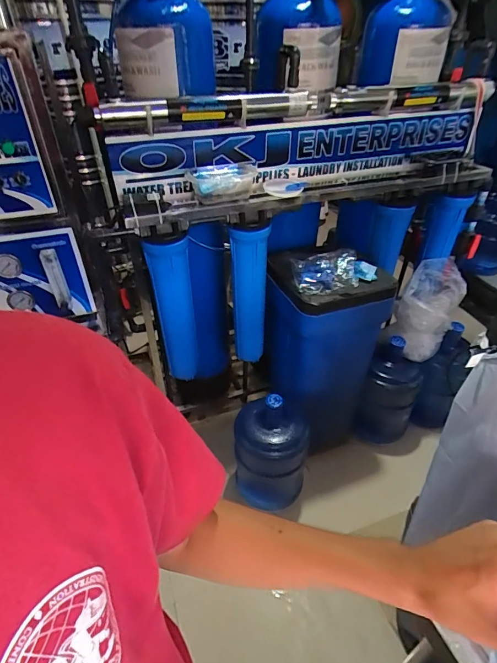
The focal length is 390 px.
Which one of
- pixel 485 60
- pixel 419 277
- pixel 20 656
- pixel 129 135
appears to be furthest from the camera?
pixel 419 277

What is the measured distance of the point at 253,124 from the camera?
1020 millimetres

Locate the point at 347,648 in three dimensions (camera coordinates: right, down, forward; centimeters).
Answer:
(27.9, 89.0, 109.5)

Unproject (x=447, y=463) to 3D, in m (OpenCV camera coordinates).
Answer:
(0.422, 0.279, 0.829)

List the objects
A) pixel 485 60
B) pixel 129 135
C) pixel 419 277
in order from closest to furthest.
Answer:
pixel 129 135, pixel 485 60, pixel 419 277

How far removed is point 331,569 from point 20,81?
1.017 metres

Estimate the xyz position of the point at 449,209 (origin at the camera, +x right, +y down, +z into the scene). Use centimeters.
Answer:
(61.5, -37.3, 119.0)

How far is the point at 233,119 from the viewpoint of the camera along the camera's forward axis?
990mm

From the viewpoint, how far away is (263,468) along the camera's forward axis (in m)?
1.236

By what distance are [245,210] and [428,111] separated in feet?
2.028

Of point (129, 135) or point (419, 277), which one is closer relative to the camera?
point (129, 135)

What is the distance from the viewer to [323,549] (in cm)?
34.1

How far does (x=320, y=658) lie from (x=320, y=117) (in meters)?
1.530

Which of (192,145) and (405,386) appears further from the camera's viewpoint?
(405,386)

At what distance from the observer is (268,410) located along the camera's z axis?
1278 mm

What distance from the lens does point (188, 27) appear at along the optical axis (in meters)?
0.957

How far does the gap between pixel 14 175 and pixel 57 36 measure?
794 millimetres

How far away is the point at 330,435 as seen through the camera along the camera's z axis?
5.264 feet

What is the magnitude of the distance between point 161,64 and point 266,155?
0.346 metres

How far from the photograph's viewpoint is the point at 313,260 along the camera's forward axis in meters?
1.198

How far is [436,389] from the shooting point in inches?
59.96

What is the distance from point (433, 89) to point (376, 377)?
91.8 centimetres

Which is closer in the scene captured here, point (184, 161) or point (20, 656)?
point (20, 656)
